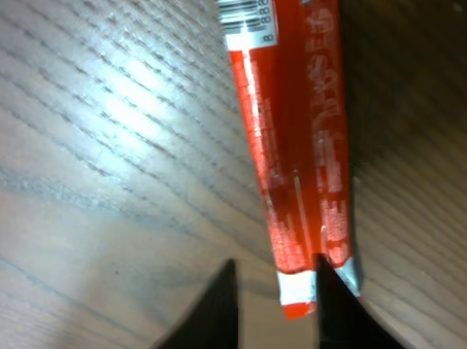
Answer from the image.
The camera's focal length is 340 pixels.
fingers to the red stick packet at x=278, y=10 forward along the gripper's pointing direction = 0.5 in
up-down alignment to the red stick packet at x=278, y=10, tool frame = up: 2.8 in
